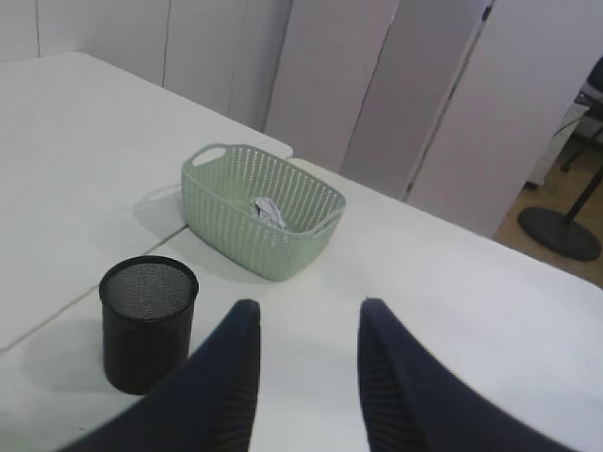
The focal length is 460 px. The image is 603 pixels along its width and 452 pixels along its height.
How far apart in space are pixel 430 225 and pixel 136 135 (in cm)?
54.2

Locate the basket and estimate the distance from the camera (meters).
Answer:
(255, 226), 0.554 meters

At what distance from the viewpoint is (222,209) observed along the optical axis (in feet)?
1.877

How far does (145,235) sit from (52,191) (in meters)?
0.152

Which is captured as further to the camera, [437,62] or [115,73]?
[437,62]

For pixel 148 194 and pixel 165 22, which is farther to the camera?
pixel 165 22

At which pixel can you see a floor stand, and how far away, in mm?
[561, 230], 2279 mm

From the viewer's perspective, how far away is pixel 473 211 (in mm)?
1842

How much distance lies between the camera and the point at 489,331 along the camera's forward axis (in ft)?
2.022

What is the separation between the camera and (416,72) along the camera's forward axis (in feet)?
5.642

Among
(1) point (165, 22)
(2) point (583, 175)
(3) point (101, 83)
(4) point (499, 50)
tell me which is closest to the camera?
(3) point (101, 83)

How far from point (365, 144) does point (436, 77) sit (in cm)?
44.3

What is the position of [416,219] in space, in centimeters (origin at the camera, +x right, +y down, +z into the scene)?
(20.1, 1.6, 81.5)

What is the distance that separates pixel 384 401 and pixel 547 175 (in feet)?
10.628

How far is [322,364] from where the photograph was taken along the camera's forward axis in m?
0.510

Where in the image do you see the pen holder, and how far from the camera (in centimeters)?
(148, 325), 38.5 centimeters

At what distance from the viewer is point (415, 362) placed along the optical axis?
0.284 ft

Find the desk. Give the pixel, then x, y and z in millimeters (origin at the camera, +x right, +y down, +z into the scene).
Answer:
(452,311), at (205, 137, 635)

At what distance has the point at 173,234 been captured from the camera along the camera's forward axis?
635mm

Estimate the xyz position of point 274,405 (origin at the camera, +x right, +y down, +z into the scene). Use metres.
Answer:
(-0.027, 0.191, 0.458)

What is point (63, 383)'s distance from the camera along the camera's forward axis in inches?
16.84
